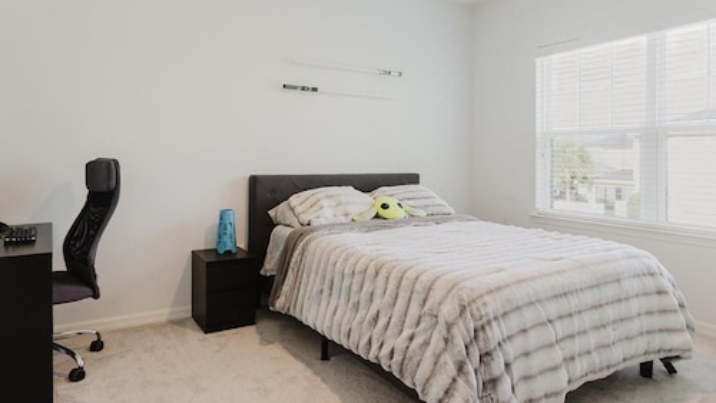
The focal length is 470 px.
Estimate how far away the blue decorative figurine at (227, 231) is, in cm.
339.3
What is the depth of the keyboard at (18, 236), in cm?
237.4
